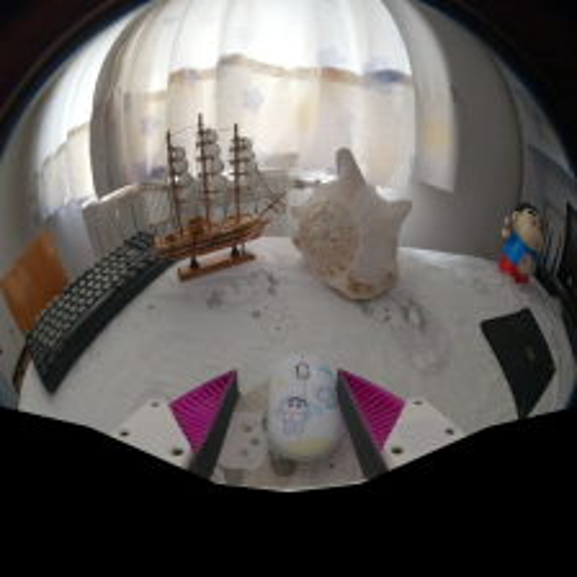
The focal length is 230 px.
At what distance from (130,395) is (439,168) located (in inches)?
31.31

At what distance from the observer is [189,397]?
0.354ft

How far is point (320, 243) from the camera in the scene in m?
0.32

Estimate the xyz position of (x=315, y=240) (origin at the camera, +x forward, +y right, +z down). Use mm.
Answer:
(321, 39, -68)

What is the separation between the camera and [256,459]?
14.0 centimetres

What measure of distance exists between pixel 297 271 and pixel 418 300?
0.20m

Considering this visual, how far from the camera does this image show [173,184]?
0.793 ft

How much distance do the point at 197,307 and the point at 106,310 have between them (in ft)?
0.46

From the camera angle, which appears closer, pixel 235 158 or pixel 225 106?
pixel 235 158

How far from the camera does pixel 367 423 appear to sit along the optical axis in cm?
8.6

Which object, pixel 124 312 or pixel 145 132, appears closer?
pixel 124 312

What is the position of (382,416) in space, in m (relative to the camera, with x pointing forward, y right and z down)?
(0.090, 0.046, 0.063)

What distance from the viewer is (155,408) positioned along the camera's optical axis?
8.6cm

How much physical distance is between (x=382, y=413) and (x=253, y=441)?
0.12 metres

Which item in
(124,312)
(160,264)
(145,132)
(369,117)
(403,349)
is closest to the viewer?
(403,349)

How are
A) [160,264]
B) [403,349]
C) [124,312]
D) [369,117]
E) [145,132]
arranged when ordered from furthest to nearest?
[145,132] > [369,117] > [160,264] > [124,312] > [403,349]

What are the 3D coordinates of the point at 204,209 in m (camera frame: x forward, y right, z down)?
(0.300, -0.123, -0.113)

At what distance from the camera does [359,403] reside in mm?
108

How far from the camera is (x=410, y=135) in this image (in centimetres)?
37.8

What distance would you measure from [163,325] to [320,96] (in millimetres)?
556

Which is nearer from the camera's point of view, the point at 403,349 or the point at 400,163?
the point at 403,349

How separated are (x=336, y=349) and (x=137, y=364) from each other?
0.23 meters

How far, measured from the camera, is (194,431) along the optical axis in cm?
7.8
